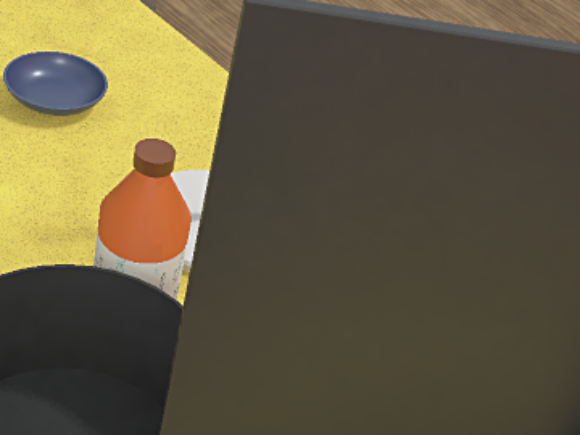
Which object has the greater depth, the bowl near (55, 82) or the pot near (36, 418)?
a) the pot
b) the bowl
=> b
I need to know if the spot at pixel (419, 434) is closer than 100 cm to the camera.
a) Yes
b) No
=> a
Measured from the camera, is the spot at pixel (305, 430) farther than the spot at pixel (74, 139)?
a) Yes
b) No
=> b
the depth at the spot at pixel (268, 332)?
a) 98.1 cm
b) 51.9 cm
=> b
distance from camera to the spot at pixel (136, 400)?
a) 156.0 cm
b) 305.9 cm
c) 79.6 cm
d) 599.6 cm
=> c
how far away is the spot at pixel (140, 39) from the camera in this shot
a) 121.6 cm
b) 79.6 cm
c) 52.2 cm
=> a
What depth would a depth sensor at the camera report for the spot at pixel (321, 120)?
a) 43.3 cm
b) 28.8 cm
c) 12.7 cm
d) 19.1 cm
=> a
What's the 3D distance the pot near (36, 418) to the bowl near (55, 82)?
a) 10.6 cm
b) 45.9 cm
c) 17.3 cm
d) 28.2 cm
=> b
